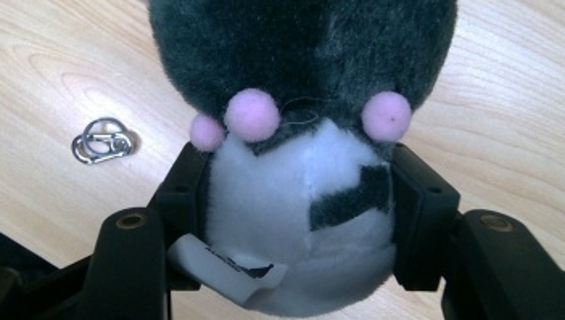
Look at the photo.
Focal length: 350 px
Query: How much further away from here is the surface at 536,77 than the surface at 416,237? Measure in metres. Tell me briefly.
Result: Approximately 0.164m.
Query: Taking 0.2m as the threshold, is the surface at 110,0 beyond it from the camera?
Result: Yes.
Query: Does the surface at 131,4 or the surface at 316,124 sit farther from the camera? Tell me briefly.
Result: The surface at 131,4.
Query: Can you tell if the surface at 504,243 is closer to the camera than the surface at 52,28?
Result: Yes.
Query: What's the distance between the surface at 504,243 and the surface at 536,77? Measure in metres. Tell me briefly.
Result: Approximately 0.232m.
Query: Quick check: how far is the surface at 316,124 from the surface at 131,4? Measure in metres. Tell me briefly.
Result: Approximately 0.232m.
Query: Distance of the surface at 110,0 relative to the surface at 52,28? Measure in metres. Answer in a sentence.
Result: The distance is about 0.050m.
